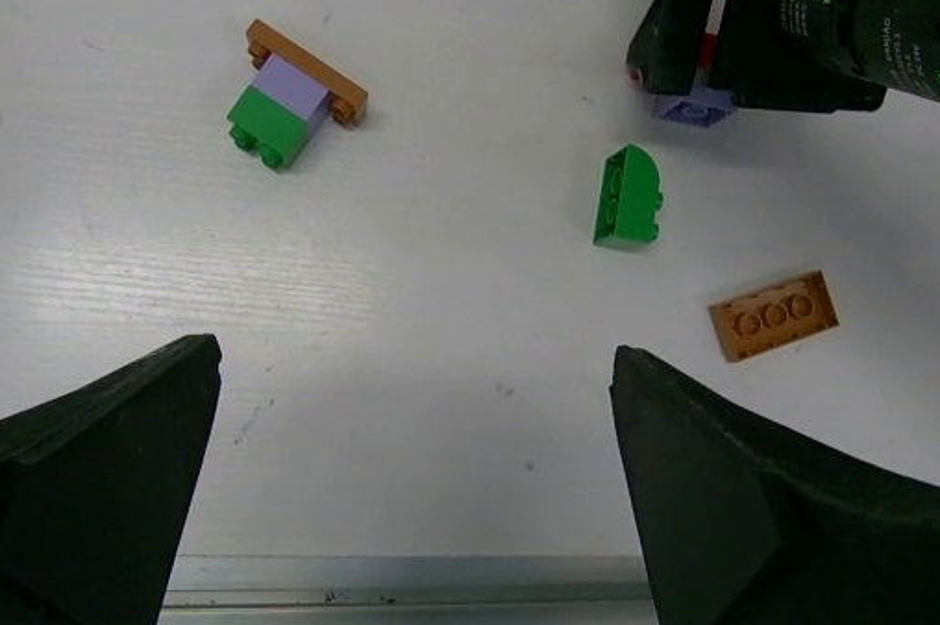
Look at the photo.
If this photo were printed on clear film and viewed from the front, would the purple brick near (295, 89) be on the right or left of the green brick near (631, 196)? left
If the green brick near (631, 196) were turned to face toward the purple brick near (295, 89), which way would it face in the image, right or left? left
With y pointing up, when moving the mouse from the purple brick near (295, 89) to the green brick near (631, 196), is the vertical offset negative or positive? negative
